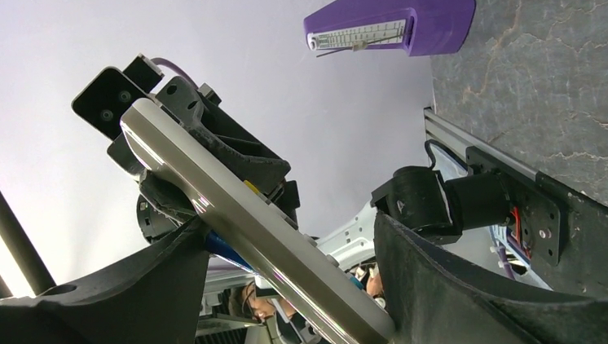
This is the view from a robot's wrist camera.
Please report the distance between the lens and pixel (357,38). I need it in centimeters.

46.9cm

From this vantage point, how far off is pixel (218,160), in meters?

0.138m

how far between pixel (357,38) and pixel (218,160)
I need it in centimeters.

38.7cm

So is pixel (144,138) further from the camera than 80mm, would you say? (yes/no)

yes

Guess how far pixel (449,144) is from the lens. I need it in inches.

23.3in

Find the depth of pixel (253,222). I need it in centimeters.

12.0cm

